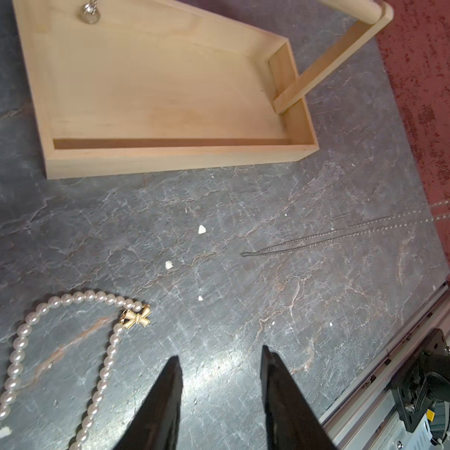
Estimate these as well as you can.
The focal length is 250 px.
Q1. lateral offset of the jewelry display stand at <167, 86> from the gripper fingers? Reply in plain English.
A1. The left/right gap between the gripper fingers and the jewelry display stand measures 5.9 cm left.

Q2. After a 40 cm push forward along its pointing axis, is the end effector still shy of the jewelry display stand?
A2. No

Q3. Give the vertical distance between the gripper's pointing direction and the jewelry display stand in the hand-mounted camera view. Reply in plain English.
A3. In the gripper frame, the vertical correction needed to align with the jewelry display stand is 8.8 cm up.

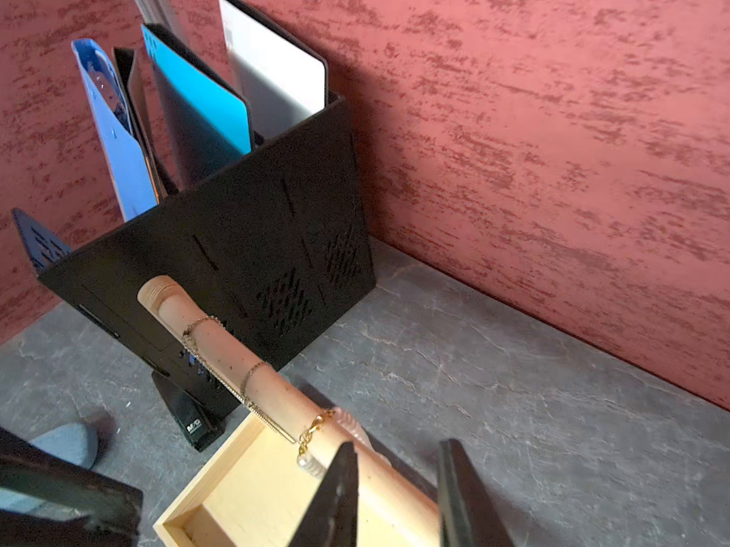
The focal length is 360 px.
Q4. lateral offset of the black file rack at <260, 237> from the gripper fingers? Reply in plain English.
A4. The left/right gap between the gripper fingers and the black file rack measures 12.8 cm left.

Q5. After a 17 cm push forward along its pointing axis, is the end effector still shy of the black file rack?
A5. Yes

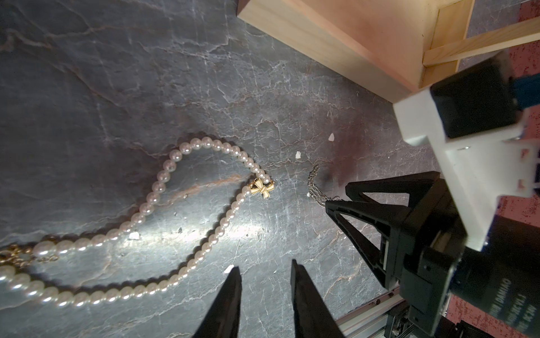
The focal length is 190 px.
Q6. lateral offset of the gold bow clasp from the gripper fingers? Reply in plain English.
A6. The left/right gap between the gripper fingers and the gold bow clasp measures 0.9 cm left.

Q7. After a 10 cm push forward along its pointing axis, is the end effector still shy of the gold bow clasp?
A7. No

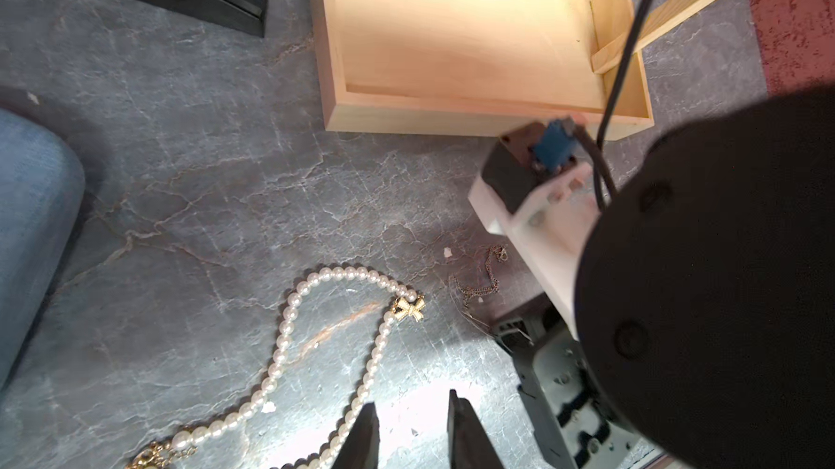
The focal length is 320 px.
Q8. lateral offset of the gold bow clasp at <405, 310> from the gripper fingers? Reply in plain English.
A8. The left/right gap between the gripper fingers and the gold bow clasp at <405, 310> measures 0.7 cm left.

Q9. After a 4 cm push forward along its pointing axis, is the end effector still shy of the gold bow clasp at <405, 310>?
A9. Yes

